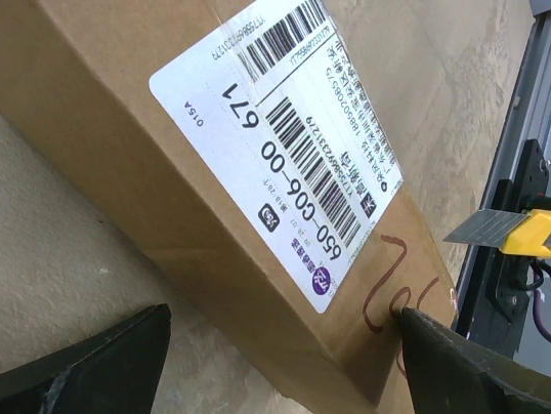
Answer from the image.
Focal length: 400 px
Query: What's the sideways correction so the jaws line up with the yellow utility knife seen at [547, 235]? I need it in centimeters.
Result: 11.4 cm right
Query: Relative to the gripper, how far over to the left or right is the box seen at [235, 151]? I need it in centimeters.
Result: 0.8 cm left
Query: Please estimate how far the yellow utility knife seen at [547, 235] lies ahead of the gripper tips along its pointing axis. I need it in centimeters.
Result: 3.8 cm
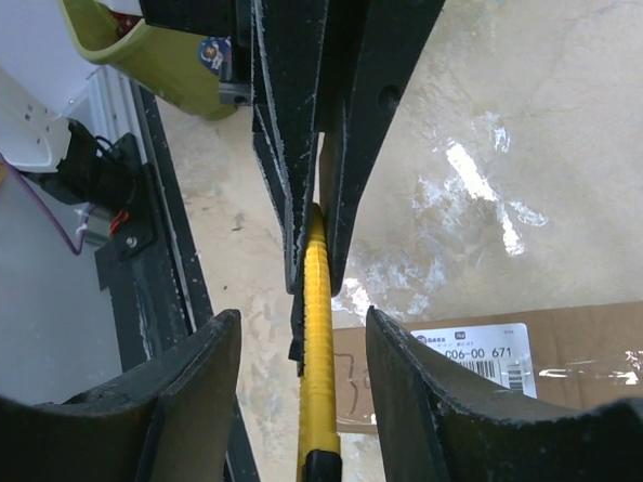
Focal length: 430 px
Query: What's the sideways correction so the jaws line up with the white label seen at [495, 351]? I need it in centimeters.
Result: 12.4 cm right
Query: Please estimate how far the white label seen at [495, 351] lies ahead of the gripper tips along its pointing axis. I need it in centimeters.
Result: 5.2 cm
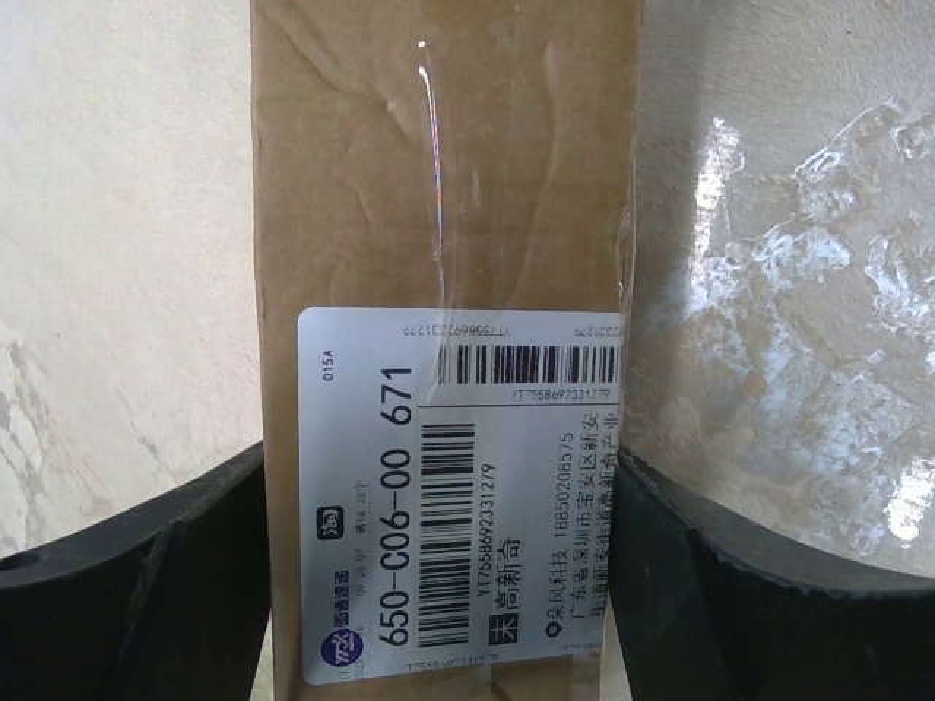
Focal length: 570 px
Query: What's the sideways correction so the jaws line up with the label seen at [459, 430]? I need it in centimeters.
Result: 0.5 cm right
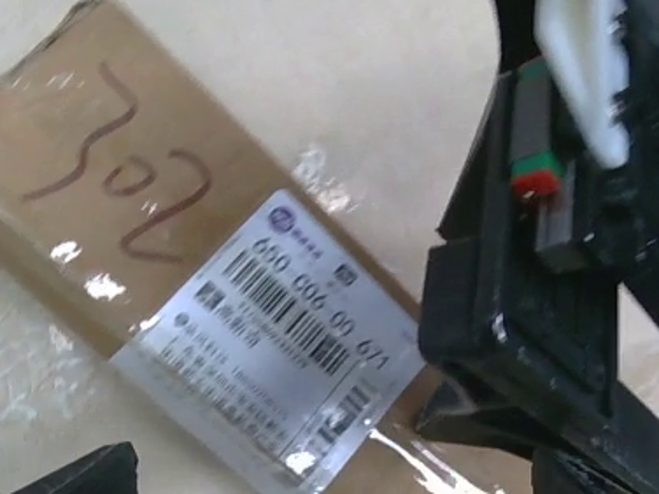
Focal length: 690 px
Query: What's the sideways correction so the jaws line up with the label seen at [281, 352]? I need it in centimeters.
Result: 1.9 cm left
